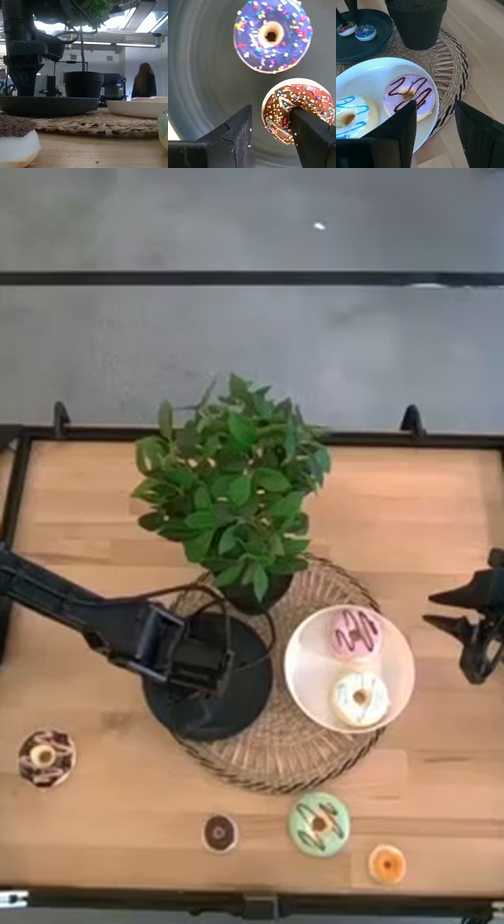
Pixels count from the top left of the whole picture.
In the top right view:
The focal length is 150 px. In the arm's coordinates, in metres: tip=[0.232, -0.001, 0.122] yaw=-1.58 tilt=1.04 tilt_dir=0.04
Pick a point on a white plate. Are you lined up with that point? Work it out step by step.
White plate: at (375, 70)
Where the gripper would land if lowered straight down: (440, 156)
Offset right in the image ≈ -0.114 m
Offset up in the image ≈ 0.154 m
Image right, in the arm's axes = (cos(yaw), sin(yaw)) = (cos(-1.58), sin(-1.58)) = (-0.009, -1.000)
Image up, in the arm's axes = (-sin(yaw), cos(yaw)) = (1.000, -0.009)
Move = offset right * image right + offset up * image up = -0.114 * (-0.009, -1.000) + 0.154 * (1.000, -0.009) = (0.155, 0.113) m
New position = tip + move = (0.232, -0.001) + (0.155, 0.113) = (0.387, 0.112) m
Distance to move = sqrt(0.155^2 + 0.113^2) = 0.192 m
Lined up (within 0.02 m)? 0.192 >= 0.02, so no
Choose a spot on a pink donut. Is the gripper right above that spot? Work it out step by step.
Pink donut: at (410, 95)
Where the gripper would land if lowered straight down: (440, 156)
Offset right in the image ≈ -0.041 m
Offset up in the image ≈ 0.081 m
Image right, in the arm's axes = (cos(yaw), sin(yaw)) = (cos(-1.58), sin(-1.58)) = (-0.009, -1.000)
Image up, in the arm's axes = (-sin(yaw), cos(yaw)) = (1.000, -0.009)
Move = offset right * image right + offset up * image up = -0.041 * (-0.009, -1.000) + 0.081 * (1.000, -0.009) = (0.081, 0.040) m
New position = tip + move = (0.232, -0.001) + (0.081, 0.040) = (0.313, 0.039) m
Distance to move = sqrt(0.081^2 + 0.040^2) = 0.090 m
Lined up (within 0.02 m)? 0.090 >= 0.02, so no
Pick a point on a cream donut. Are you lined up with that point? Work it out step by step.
Cream donut: at (345, 116)
Where the gripper would land if lowered straight down: (440, 156)
Offset right in the image ≈ -0.135 m
Offset up in the image ≈ 0.048 m
Image right, in the arm's axes = (cos(yaw), sin(yaw)) = (cos(-1.58), sin(-1.58)) = (-0.009, -1.000)
Image up, in the arm's axes = (-sin(yaw), cos(yaw)) = (1.000, -0.009)
Move = offset right * image right + offset up * image up = -0.135 * (-0.009, -1.000) + 0.048 * (1.000, -0.009) = (0.049, 0.135) m
New position = tip + move = (0.232, -0.001) + (0.049, 0.135) = (0.281, 0.134) m
Distance to move = sqrt(0.049^2 + 0.135^2) = 0.144 m
Lined up (within 0.02 m)? 0.144 >= 0.02, so no
